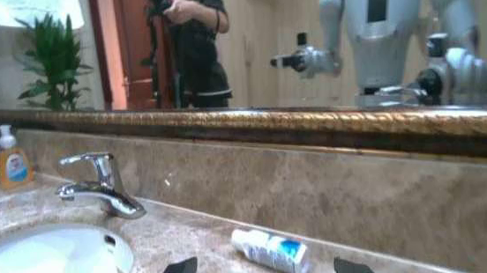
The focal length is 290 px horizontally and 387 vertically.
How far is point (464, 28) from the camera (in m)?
1.020
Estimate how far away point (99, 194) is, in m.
0.652
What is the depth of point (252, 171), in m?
0.564
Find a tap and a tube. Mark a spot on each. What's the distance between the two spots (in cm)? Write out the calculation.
Tap: at (99, 185), depth ≈ 66.1 cm
Tube: at (271, 250), depth ≈ 44.9 cm
Offset in the image plane ≈ 39.1 cm
Depth offset = 66.1 − 44.9 = 21.2 cm
Distance = √(offset in the image plane² + depth offset²) = √(39.1² + 21.2²) = 44.5 cm
